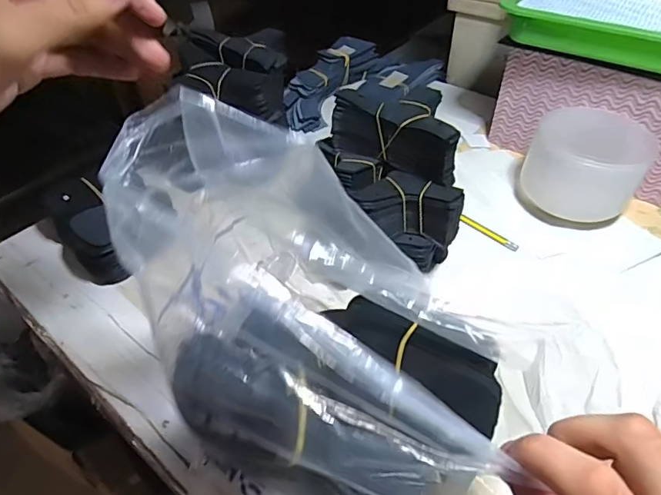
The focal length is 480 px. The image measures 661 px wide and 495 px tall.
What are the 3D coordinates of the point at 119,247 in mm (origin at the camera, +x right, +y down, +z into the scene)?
(-117, 0, 259)

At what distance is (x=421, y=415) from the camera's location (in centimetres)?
20.6

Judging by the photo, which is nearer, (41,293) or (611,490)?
(611,490)

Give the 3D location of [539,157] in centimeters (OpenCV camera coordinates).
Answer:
(24.4, -10.5, 56.9)

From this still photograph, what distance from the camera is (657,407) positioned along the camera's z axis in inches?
16.44

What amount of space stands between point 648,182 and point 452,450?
0.552 m

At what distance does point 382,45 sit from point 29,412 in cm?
159.0

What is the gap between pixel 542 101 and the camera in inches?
25.04

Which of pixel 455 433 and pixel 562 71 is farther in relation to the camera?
pixel 562 71

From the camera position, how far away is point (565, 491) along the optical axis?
0.583 feet

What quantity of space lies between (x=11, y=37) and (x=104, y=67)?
95 millimetres

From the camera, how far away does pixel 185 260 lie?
28.7 cm

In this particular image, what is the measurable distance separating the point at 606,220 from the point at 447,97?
0.362 m

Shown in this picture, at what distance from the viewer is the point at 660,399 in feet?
1.389

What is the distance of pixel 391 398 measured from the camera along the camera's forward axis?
0.205 metres

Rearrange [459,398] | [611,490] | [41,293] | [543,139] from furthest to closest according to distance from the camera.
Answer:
[543,139] → [41,293] → [459,398] → [611,490]

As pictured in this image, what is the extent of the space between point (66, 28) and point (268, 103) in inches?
13.38

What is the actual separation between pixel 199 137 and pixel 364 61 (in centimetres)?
65.1

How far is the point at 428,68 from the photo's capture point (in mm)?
865

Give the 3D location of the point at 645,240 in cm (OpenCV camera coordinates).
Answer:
(35.4, -0.7, 55.5)

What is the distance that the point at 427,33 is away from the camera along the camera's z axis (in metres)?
1.516

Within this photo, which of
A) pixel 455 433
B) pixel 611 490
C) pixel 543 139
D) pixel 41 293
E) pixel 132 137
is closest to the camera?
pixel 611 490

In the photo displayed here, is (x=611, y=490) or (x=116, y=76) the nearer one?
(x=611, y=490)
